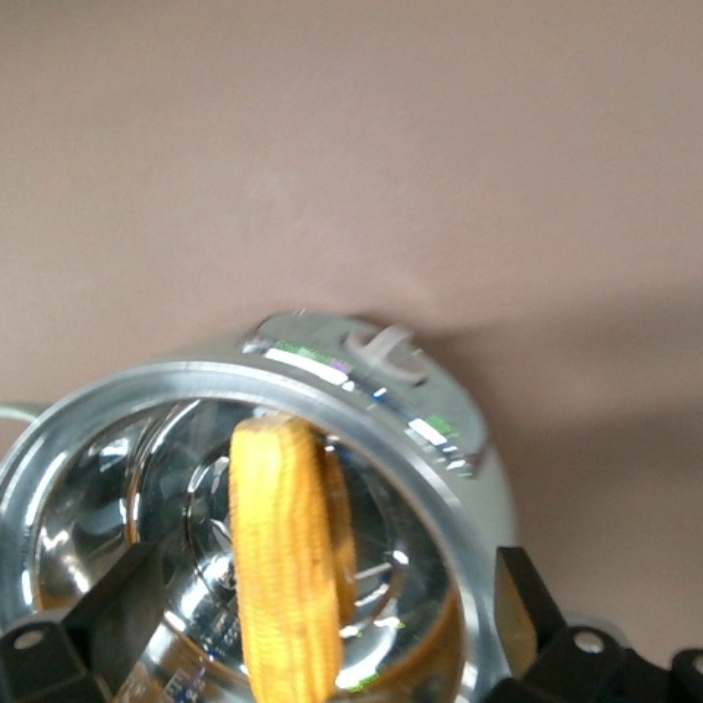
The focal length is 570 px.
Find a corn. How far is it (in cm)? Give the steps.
Pixel: (287, 558)
Edges: (235, 564), (333, 555)
Size in the image = sqrt((333 - 235)^2 + (564 - 555)^2) = 98 px
Physical size: about 4.9 cm
Depth = focal length * physical size / size in the image = 570 * 4.9 / 98 = 28.5 cm
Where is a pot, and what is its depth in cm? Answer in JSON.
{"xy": [382, 403], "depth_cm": 22.8}
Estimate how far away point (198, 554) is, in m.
0.334
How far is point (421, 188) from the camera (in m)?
0.321
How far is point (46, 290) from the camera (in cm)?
38.0
